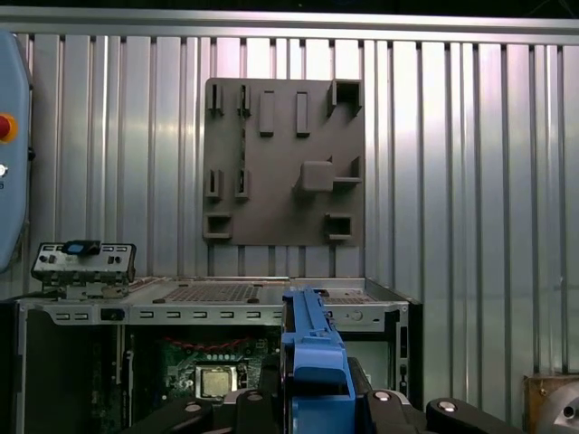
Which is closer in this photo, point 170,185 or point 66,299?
point 66,299

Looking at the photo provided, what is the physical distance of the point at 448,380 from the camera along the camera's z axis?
475mm

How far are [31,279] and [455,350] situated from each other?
22.20 inches

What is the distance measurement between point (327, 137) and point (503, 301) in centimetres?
32.5

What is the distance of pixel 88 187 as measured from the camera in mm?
463

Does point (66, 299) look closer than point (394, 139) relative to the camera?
Yes

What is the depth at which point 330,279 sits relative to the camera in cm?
45.9

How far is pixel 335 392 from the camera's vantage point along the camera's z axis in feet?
0.389

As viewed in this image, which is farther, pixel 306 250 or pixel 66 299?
pixel 306 250

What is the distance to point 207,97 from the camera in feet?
1.479

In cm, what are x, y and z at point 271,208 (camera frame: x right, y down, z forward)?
(-2.3, -1.7, 45.9)

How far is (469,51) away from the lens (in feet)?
1.599

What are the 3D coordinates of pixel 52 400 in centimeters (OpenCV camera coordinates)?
(-22.9, 17.2, 34.0)

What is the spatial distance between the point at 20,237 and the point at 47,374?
0.187 m

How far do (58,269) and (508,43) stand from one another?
61.6 centimetres

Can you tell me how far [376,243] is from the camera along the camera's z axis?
0.476 metres

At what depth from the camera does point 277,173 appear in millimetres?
459

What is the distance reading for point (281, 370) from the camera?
129mm

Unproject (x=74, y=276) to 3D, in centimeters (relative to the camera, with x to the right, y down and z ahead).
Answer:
(-20.2, 5.1, 33.3)

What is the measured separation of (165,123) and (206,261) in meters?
0.190

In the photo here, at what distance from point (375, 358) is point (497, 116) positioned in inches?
14.99
